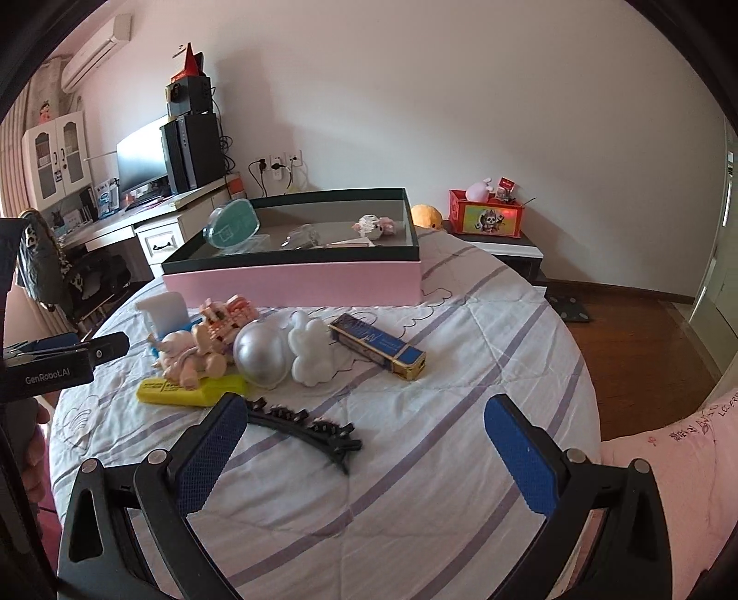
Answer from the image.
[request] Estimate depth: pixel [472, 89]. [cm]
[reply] 92 cm
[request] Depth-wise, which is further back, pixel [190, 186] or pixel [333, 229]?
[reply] pixel [190, 186]
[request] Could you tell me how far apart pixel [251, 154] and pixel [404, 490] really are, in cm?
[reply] 152 cm
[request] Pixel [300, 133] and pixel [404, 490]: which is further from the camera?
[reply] pixel [300, 133]
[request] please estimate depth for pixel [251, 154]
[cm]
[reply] 119 cm
